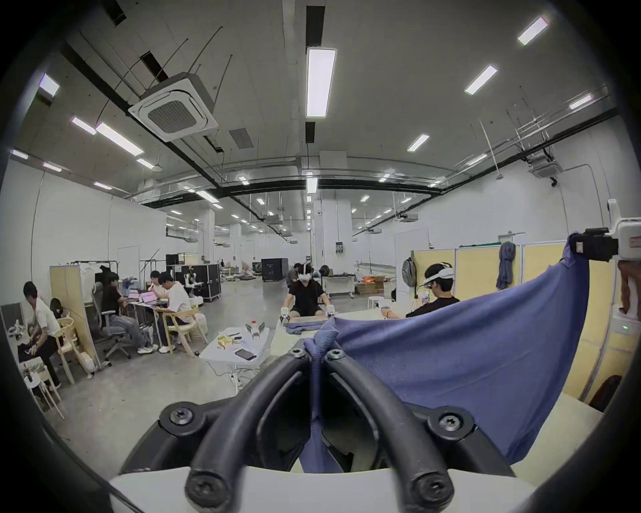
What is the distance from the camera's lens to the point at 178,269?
5.206 metres

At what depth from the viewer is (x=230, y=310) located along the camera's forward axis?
479.8cm

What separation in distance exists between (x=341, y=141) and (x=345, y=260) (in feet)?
13.603

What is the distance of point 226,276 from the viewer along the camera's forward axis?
298.68 inches

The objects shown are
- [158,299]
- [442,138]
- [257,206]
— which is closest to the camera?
[158,299]

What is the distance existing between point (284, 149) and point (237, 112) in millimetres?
2321

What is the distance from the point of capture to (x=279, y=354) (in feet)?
5.076

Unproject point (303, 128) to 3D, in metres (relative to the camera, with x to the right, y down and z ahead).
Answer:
(-0.529, -3.900, 4.867)

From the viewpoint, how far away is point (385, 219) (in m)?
7.719

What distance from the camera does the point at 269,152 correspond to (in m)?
5.982

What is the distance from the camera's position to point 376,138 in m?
5.522

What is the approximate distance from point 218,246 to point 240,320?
192.14 inches

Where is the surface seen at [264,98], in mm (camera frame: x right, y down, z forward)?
(-1378, -3890, 3458)

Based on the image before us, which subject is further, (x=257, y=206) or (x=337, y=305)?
(x=257, y=206)

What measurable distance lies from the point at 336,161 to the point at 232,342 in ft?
21.963

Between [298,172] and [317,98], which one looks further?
[298,172]

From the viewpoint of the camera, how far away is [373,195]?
25.309ft

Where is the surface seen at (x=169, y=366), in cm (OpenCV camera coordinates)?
(-200.4, 144.9, 170.6)

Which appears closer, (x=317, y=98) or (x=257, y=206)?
(x=317, y=98)

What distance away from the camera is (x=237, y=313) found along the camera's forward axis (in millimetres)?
4465

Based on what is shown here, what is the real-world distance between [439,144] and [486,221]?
3.251m

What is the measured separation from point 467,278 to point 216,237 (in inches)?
341.45

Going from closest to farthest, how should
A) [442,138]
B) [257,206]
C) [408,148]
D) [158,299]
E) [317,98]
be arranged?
[317,98]
[158,299]
[442,138]
[408,148]
[257,206]
